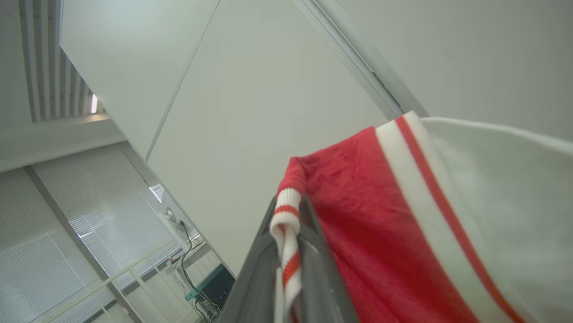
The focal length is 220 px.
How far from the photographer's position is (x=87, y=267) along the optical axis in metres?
2.23

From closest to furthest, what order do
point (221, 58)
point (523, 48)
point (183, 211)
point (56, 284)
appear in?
point (523, 48)
point (221, 58)
point (183, 211)
point (56, 284)

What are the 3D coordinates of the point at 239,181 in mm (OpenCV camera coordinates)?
(-178, 3, 822)

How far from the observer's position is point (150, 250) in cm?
259.3

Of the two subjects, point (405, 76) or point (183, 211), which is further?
point (183, 211)

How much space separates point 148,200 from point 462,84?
3038 millimetres

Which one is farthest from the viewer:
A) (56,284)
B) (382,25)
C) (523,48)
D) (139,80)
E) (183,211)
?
(56,284)

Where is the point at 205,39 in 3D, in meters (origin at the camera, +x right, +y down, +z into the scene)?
(-0.254, -0.438, 0.674)

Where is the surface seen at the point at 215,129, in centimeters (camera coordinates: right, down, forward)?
(-25.9, -18.2, 79.1)

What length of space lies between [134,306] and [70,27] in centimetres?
253.5

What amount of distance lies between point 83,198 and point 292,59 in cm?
285.5

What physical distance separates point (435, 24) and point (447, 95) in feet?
0.45

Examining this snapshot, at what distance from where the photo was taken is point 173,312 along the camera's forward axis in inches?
97.26

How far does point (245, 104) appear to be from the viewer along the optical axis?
69.2 cm

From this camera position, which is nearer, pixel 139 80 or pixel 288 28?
pixel 288 28

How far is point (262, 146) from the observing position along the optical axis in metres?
0.72

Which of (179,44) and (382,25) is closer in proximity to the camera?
(382,25)

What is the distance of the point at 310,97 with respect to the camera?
0.58 metres

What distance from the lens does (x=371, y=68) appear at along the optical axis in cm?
49.3

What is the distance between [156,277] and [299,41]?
9.528ft

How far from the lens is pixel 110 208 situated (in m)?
2.40

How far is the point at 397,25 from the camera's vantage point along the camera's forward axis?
0.44 m

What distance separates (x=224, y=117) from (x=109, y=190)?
2534mm
